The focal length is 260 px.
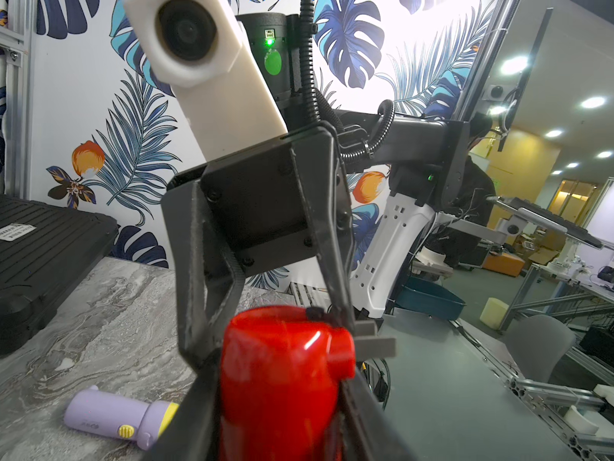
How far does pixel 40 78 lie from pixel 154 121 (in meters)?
0.244

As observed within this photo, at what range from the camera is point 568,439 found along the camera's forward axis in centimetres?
58.1

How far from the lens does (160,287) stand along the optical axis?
1.821 feet

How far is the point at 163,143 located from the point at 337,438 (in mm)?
663

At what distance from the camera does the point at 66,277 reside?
1.273 ft

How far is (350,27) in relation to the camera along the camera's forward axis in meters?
0.577

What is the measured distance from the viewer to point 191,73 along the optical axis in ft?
0.335

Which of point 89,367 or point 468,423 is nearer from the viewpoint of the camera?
point 89,367

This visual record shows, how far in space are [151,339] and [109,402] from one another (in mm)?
137

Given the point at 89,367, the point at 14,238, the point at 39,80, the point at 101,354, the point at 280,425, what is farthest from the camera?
the point at 39,80

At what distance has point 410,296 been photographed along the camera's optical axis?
83.4 cm

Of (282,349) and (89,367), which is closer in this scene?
(282,349)

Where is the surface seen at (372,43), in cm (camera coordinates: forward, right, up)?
(59.7, 14.8, 40.7)

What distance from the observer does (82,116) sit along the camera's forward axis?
52.7 cm

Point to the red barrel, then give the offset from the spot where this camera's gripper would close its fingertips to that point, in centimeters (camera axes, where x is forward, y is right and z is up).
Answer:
(278, 359), offset (-2.7, 0.2, 1.4)

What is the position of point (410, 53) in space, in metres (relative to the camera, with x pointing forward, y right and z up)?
(0.620, 0.240, 0.395)

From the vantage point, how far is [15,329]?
0.310 meters

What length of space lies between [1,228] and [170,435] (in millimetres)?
628
